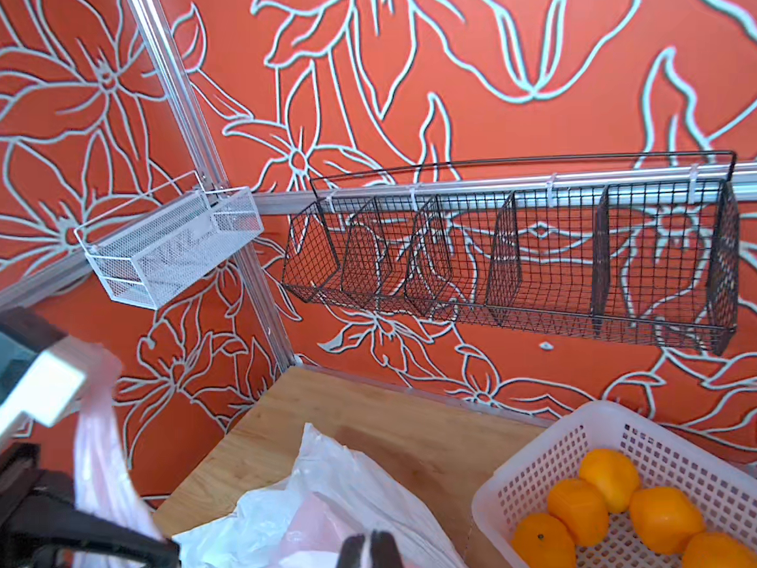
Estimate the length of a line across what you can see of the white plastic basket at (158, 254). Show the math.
Physical span ≈ 28.1 cm
Opposite edges: (99, 277), (251, 195)
Apparent span = sqrt((251 - 99)^2 + (277 - 195)^2) = 173 px
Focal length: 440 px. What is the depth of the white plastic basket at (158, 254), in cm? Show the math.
Depth = focal length * physical span / apparent span = 440 * 28.1 / 173 = 71.5 cm
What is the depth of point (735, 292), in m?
0.396
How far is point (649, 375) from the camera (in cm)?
64.5
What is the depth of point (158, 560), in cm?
25.1
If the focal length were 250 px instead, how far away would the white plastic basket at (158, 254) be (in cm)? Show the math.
Depth = focal length * physical span / apparent span = 250 * 28.1 / 173 = 40.6 cm
